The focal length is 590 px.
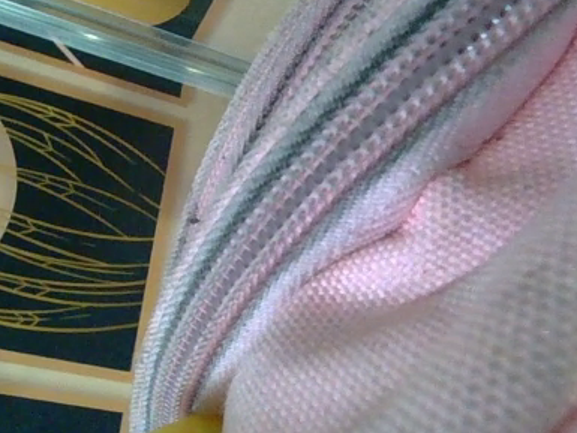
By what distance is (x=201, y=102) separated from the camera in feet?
2.536

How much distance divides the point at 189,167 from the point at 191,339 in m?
0.665

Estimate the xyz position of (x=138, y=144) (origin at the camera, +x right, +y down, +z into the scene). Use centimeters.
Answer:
(-18.4, -8.8, 71.3)

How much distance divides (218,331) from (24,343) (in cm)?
57.6

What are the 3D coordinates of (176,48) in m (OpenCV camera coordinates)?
(-0.145, -0.216, 0.752)

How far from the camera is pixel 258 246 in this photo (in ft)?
0.255

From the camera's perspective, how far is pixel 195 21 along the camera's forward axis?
2.366 ft

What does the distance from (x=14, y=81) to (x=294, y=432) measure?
0.702 metres

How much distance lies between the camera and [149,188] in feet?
2.297

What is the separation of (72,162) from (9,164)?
0.070m

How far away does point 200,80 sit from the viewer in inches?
30.35

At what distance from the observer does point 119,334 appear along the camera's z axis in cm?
62.6

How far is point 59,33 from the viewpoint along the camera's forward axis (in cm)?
69.8

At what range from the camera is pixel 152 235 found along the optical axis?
68.1 centimetres

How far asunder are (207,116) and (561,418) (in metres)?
0.743

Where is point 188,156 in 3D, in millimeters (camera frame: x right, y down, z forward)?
(-127, -75, 737)

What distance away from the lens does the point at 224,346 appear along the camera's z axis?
8.0cm
